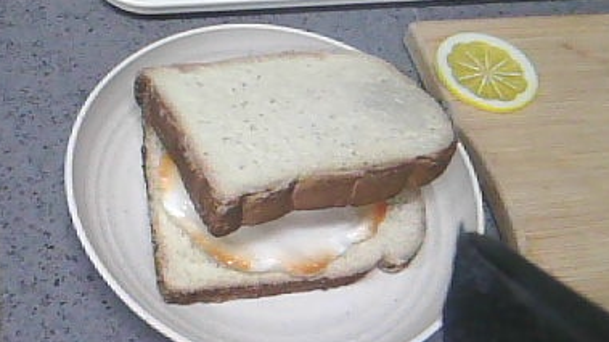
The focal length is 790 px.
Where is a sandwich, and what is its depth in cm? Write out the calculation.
Position in the image: (290, 162)
Edges: (147, 188), (452, 154)
Size in pixels = √((452 - 147)² + (188 - 154)²) = 307 px
Actual size ≈ 14.1 cm
Distance from the camera = focal length · actual size / size in pixels = 790 · 14.1 / 307 = 36.3 cm
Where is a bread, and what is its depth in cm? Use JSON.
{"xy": [269, 135], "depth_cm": 35.3}
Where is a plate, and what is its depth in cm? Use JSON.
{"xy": [351, 328], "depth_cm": 35.1}
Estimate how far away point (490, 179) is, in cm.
40.6
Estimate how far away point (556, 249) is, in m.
0.381
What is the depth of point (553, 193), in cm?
40.5
